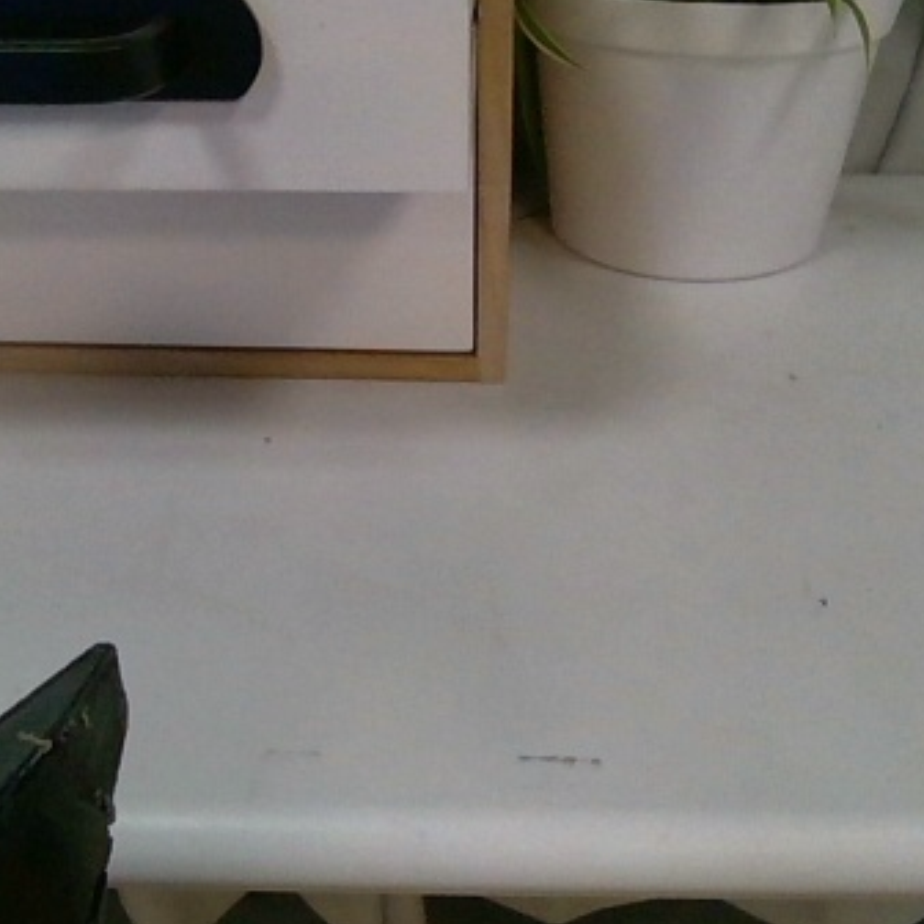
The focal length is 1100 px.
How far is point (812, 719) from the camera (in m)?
0.292
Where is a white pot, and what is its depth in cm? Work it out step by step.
Pixel: (699, 122)
Endpoints: (544, 127), (846, 148)
Span in the image = sqrt((846 - 544)^2 + (148 - 127)^2) = 303 px
Physical span ≈ 14.1 cm
Distance from the camera = focal length * physical span / span in the image = 1100 * 14.1 / 303 = 51.2 cm
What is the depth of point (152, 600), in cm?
33.4
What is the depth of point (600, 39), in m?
0.467
